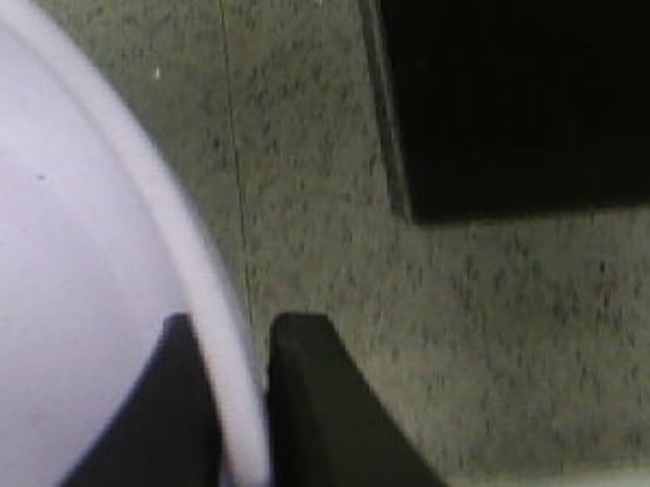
| closer one (the surface at column 357, row 148, the surface at column 46, row 133) | the surface at column 46, row 133 |
| the surface at column 344, row 353 distance from the surface at column 270, row 294 | 26.5 cm |
| the surface at column 514, row 146 ↔ the surface at column 272, row 148 distance | 8.6 cm |
